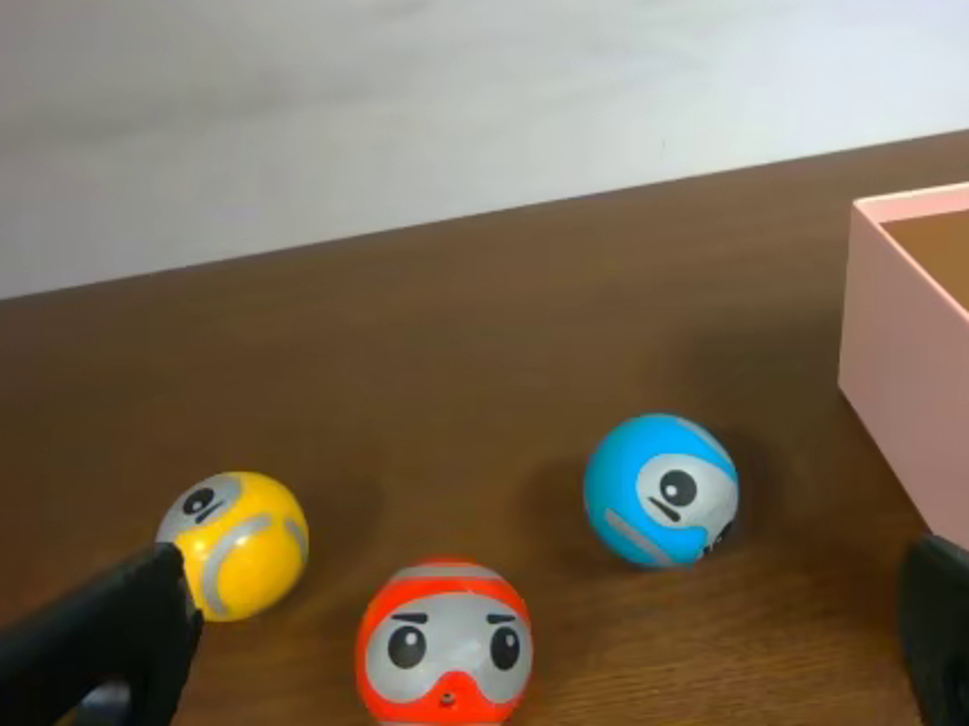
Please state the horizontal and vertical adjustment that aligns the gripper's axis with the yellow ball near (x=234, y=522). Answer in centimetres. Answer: Left 11.9 centimetres, down 11.9 centimetres
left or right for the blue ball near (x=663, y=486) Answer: Right
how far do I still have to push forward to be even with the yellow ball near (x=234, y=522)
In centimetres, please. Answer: 14.4 centimetres
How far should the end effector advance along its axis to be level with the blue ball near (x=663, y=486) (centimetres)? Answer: 13.9 centimetres
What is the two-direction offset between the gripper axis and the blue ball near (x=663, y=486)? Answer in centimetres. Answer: Right 4.0 centimetres, down 9.7 centimetres
